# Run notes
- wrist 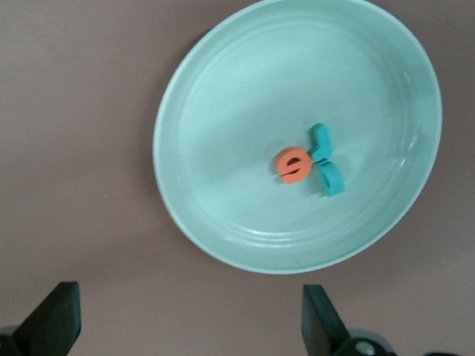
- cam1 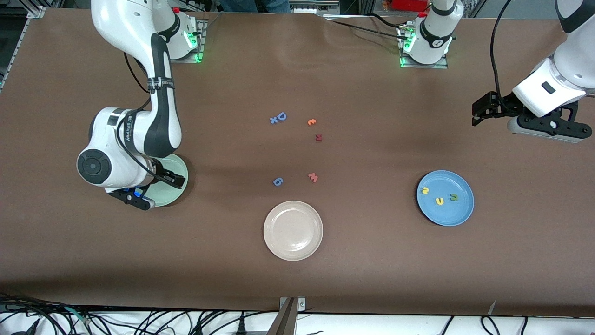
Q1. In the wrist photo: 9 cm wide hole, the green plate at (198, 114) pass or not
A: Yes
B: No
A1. B

